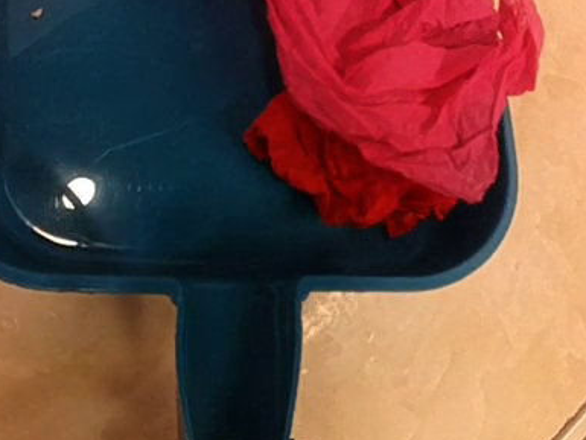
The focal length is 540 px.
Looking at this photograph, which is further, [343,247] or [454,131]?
[343,247]

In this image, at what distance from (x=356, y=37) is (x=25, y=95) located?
70 millimetres

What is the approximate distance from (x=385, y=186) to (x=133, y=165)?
5.2 centimetres

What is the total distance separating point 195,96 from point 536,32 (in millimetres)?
75

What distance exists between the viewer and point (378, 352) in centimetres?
13.4

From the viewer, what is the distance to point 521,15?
10.0cm

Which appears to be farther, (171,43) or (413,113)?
(171,43)

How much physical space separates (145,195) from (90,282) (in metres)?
0.034

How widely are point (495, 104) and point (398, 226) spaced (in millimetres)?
32

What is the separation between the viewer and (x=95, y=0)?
0.352ft

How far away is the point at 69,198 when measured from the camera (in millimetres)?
105

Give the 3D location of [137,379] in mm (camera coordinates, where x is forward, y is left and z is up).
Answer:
(115, 35, -37)

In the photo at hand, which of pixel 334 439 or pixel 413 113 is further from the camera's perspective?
pixel 334 439

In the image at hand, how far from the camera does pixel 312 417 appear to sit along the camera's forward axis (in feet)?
0.422

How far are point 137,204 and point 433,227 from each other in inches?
2.51

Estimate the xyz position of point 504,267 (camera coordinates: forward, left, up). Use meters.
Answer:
(0.146, -0.061, -0.014)

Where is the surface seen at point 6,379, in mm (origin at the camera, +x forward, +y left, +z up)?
(106, 64, -37)

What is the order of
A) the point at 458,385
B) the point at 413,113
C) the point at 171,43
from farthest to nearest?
the point at 458,385
the point at 171,43
the point at 413,113

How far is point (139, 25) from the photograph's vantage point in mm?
110

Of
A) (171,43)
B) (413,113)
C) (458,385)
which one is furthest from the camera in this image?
(458,385)

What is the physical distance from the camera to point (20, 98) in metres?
0.103

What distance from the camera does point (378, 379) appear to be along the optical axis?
134mm

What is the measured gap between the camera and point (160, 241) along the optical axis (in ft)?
0.358
